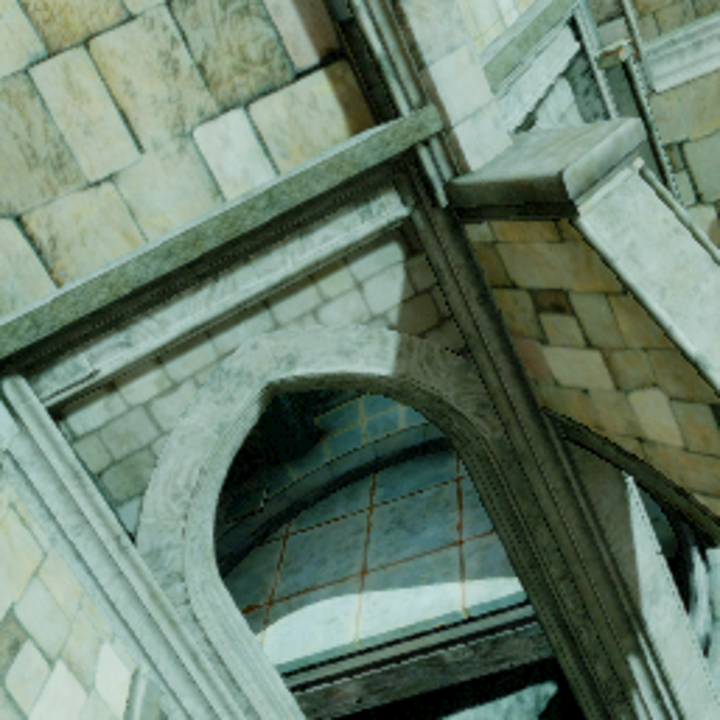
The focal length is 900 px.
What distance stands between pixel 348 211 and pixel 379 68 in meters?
1.02

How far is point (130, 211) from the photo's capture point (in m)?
5.98

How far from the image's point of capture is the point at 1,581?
560 cm

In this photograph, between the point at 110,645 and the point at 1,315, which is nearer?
the point at 1,315

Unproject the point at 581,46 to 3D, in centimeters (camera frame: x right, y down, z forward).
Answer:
(228, -325, 884)

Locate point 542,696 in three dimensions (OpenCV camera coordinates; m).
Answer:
(2.51, 4.51, 12.75)

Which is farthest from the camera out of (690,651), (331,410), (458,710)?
(331,410)

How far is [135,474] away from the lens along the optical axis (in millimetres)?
6559

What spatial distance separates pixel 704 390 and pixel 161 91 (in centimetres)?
402

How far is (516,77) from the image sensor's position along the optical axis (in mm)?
7340

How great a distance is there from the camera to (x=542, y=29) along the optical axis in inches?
292

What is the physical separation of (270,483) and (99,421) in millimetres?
11618

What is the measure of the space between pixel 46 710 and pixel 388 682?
307 inches

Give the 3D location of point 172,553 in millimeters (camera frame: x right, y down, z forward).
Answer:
(-1361, 1371, 6794)

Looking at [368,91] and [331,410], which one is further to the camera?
[331,410]

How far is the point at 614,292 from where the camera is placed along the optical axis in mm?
5752

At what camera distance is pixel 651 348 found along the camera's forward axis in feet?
19.1

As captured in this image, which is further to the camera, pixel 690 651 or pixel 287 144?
pixel 690 651

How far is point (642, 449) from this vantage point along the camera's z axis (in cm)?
652

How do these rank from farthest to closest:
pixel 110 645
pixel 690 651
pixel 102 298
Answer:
pixel 690 651, pixel 110 645, pixel 102 298

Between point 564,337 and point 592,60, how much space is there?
3.92 m

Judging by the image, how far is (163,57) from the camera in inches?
225

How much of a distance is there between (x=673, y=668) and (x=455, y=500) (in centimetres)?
664
